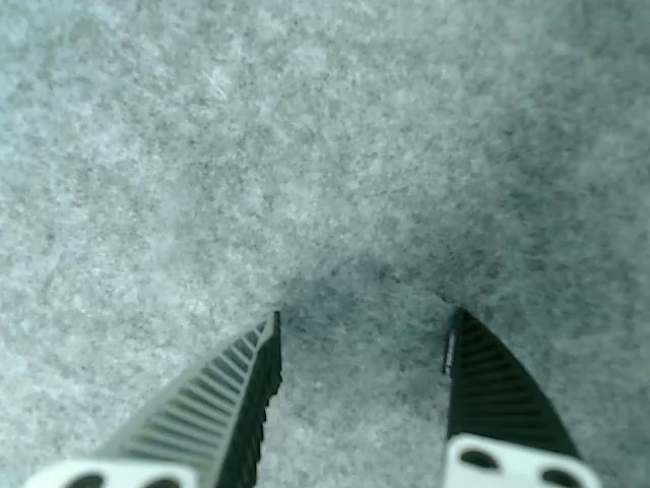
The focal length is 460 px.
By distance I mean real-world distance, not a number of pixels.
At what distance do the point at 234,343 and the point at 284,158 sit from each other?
4.5cm

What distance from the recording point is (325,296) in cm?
12.1

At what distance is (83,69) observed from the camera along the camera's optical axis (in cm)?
11.0

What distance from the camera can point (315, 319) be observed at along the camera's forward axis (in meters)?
0.123

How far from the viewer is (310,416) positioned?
0.430 feet

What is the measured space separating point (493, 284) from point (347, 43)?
69 millimetres

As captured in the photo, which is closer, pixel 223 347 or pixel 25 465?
pixel 223 347

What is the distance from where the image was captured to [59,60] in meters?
0.110

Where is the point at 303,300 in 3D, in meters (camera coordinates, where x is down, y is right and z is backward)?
(0.016, -0.003, -0.122)

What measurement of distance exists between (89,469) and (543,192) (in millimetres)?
108

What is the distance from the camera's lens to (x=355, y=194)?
4.48 inches

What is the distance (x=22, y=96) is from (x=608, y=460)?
0.182 meters

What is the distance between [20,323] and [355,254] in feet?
0.311

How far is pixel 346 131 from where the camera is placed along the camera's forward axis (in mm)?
110

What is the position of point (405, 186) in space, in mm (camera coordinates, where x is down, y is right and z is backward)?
(-13, 22, -113)

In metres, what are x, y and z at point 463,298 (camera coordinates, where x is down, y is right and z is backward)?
(0.016, 0.039, -0.119)

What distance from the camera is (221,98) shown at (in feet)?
0.360

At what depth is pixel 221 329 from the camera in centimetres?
12.5
